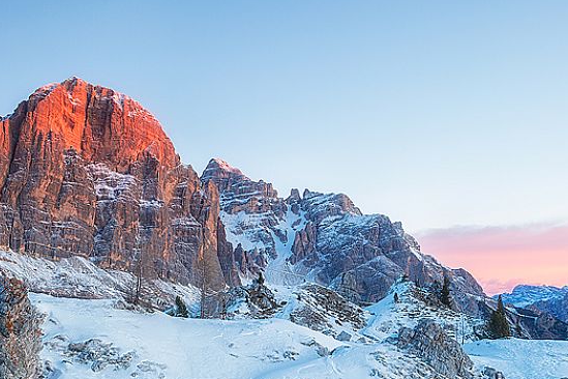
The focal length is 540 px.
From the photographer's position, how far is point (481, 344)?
50.1 metres

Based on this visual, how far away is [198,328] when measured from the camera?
37.2 metres

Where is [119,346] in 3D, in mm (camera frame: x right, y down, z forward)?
(-9861, 9524, 31379)

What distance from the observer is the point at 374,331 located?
5361cm

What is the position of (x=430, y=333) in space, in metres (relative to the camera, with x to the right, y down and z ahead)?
(10.09, 10.03, 35.80)

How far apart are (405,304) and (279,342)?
33.4 metres

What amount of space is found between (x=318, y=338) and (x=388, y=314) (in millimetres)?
25181

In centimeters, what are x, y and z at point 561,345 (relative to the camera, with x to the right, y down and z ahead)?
(2558, 1452, 4788)

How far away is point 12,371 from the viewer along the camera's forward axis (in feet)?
80.3

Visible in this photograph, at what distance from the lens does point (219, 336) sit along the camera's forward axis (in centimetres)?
3615

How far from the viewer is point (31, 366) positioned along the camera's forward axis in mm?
26244

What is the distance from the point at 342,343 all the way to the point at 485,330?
34064 millimetres

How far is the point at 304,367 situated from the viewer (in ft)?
102

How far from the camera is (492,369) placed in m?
36.1

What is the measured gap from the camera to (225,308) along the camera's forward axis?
201ft

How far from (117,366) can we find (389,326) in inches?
1322
